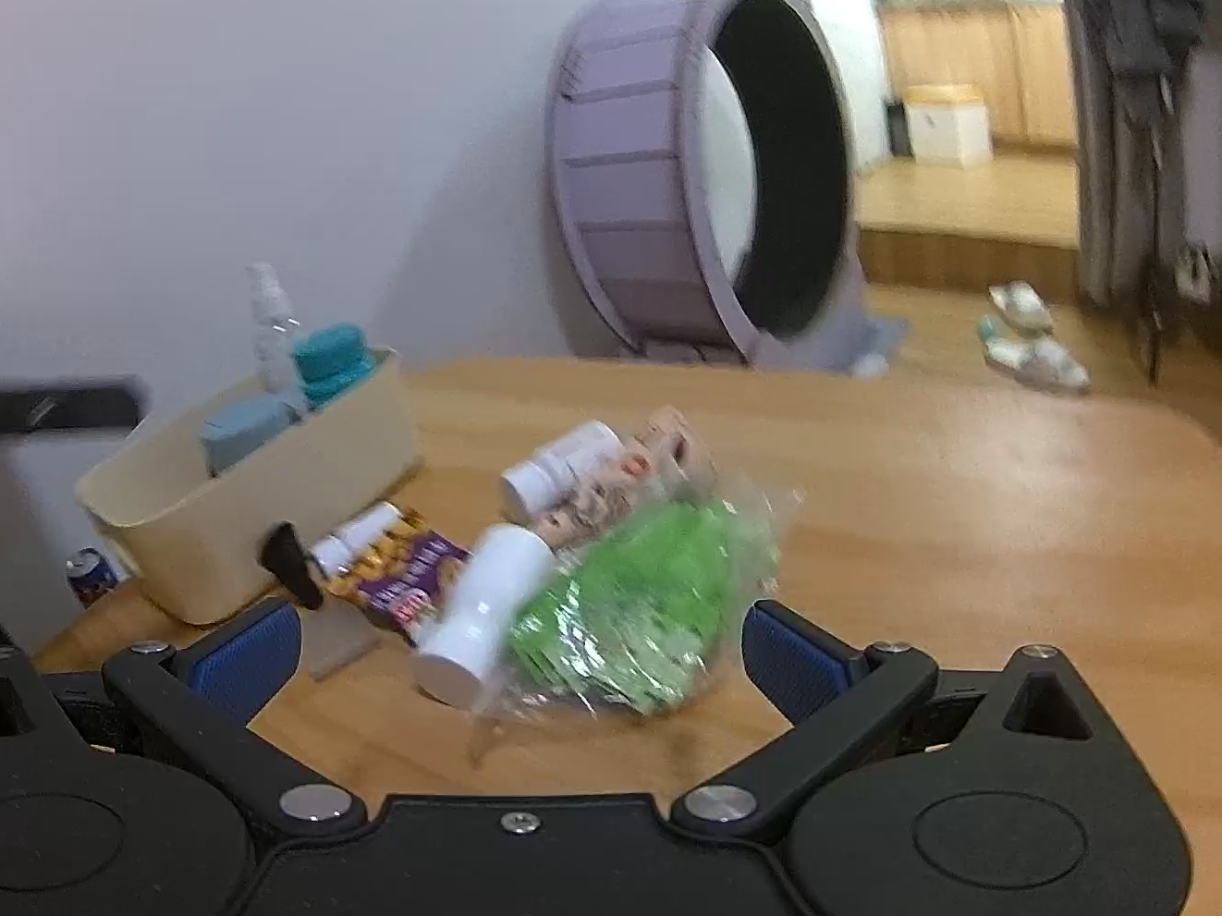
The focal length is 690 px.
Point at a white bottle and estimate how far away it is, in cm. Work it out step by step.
Location: (549, 474)
Endpoints: (505, 505), (615, 434)
Span in the image = sqrt((615 - 505)**2 + (505 - 434)**2) = 131 px
Physical span ~ 6.4 cm
Distance from the camera = focal length * physical span / span in the image = 690 * 6.4 / 131 = 33.7 cm
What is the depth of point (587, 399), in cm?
44.6
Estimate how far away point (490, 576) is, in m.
0.26
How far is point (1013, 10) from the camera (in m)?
2.03
